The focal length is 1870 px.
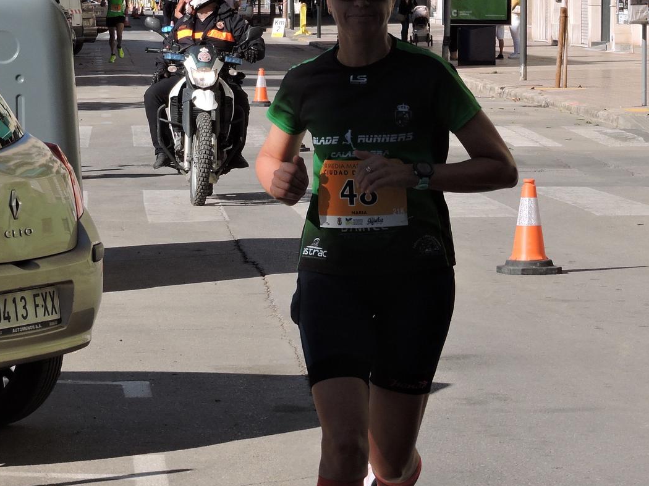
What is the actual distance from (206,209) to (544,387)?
24.4ft

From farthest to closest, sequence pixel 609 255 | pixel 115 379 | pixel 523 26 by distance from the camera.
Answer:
pixel 523 26 > pixel 609 255 > pixel 115 379

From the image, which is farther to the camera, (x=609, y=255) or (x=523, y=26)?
(x=523, y=26)

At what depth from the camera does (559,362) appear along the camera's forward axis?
858 centimetres

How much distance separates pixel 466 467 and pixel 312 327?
2134 mm

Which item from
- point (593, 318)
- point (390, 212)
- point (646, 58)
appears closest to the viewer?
point (390, 212)

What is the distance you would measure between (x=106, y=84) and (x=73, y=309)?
28.6 metres

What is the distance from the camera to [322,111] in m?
4.59

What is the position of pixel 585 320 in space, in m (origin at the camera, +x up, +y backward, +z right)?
(-0.41, -9.77, 1.36)

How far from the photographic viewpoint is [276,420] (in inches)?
288

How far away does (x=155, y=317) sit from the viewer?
32.6ft

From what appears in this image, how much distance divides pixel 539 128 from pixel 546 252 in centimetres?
1167

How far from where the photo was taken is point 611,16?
5027cm

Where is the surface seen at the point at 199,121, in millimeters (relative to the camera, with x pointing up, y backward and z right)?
(967, -14874, -989)

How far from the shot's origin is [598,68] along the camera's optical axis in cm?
3755

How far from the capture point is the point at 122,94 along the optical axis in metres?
31.9

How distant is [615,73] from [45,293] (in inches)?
1168

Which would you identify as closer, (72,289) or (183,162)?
(72,289)

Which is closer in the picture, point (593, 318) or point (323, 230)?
point (323, 230)

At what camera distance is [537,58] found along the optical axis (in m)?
42.8

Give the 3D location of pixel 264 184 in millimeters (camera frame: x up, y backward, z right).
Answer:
(150, -4846, -154)

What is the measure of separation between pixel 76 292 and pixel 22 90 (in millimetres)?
3677

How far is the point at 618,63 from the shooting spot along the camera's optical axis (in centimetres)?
4031
